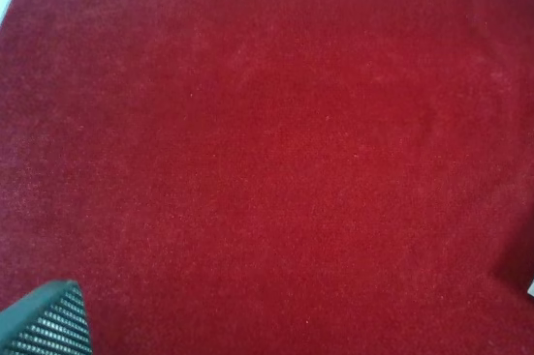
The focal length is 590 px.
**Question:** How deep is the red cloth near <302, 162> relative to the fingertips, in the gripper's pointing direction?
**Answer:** The forward offset of the red cloth near <302, 162> from the gripper's fingertips along the gripper's pointing direction is 0.312 m.

